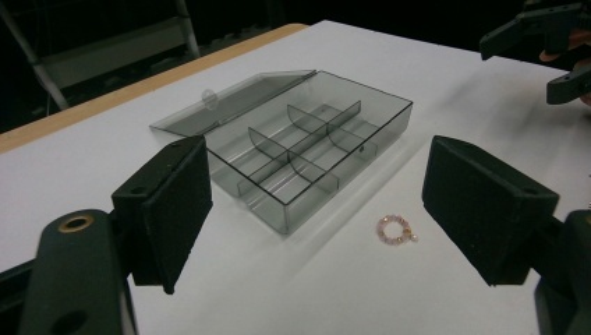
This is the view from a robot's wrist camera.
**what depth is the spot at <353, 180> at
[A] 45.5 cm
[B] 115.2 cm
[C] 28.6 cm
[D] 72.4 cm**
C

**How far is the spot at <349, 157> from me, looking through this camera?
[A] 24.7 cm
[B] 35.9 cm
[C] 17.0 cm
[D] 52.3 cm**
A

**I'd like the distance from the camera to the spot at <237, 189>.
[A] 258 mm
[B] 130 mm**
A

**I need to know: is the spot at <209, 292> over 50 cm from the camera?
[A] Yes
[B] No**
B

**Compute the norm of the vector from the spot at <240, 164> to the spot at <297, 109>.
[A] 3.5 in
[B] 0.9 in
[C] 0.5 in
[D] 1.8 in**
A

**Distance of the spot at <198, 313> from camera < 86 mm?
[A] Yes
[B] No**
B

